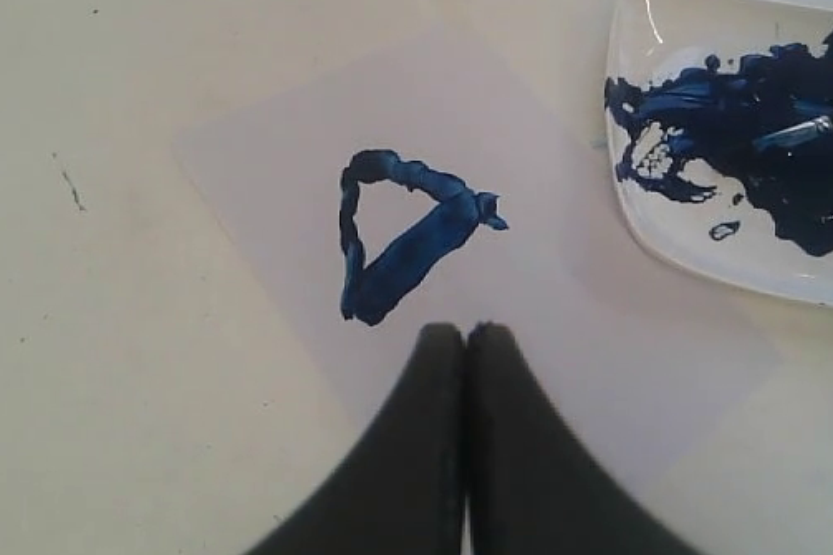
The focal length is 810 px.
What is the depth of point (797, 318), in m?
0.456
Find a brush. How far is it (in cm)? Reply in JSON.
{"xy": [805, 128], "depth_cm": 53.2}
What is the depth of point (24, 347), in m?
0.389
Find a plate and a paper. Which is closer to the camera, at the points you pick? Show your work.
Plate: at (724, 227), depth ≈ 48.0 cm
Paper: at (640, 348), depth ≈ 43.1 cm
Compare the depths: 43.1 < 48.0
Closer: paper
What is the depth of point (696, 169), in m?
0.503
